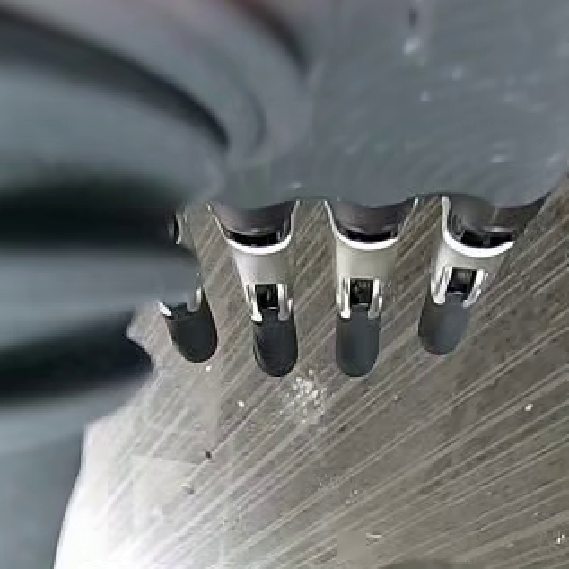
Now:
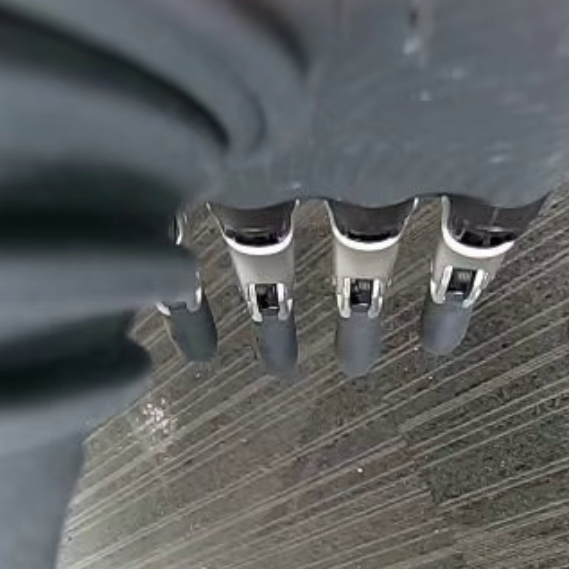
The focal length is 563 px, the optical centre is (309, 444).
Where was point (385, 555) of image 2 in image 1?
[567, 496]
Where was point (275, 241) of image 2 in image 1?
on the gripper
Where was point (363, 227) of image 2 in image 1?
on the gripper
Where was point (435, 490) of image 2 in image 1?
out of view
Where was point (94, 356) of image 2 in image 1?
on the gripper
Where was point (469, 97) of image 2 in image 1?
on the gripper
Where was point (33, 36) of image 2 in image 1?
on the gripper
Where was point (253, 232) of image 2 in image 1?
on the gripper
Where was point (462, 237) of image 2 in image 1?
on the gripper
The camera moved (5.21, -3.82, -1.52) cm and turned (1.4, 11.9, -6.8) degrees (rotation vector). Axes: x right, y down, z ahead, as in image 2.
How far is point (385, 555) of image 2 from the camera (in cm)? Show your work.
In image 1: (567, 496)
Lens distortion: small
Corrected for the turn = (567, 496) rotated by (-1.4, -11.9, 6.8) degrees = (429, 528)
Shift in x = 429 - 385 = 44 px
Pixels from centre = 429 - 309 = 120 px
Depth = (focal length × move right - pixels from centre × move ahead) / shift = (563 × 5.21 - 120 × (-1.52)) / 44 = (2933.23 - (-182.4)) / 44 = 3115.63 / 44 = 70.8 cm
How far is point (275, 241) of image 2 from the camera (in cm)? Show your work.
In image 1: it moves with the camera, so can't triangulate
Depth ≈ 13.1 cm
